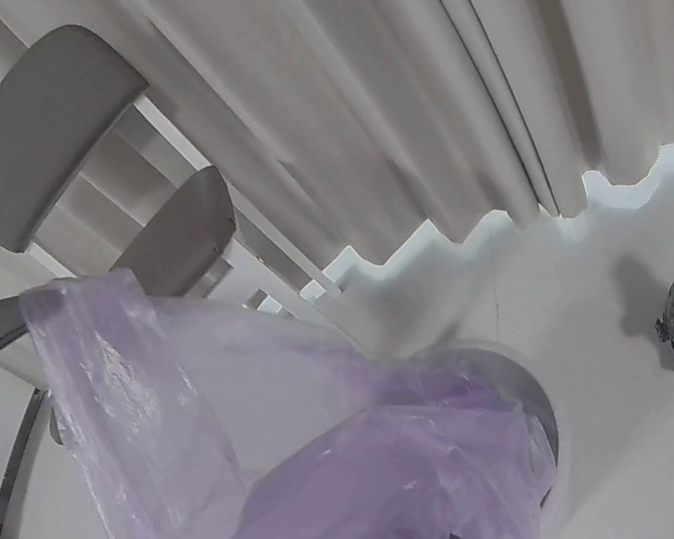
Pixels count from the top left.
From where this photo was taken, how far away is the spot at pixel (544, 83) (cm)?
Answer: 50.7
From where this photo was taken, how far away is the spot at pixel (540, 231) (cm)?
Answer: 70.9
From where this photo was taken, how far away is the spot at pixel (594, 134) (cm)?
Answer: 58.8
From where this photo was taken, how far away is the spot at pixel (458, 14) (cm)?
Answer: 47.1
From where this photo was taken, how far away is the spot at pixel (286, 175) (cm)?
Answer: 89.7
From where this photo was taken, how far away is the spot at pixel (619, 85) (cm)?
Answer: 49.0
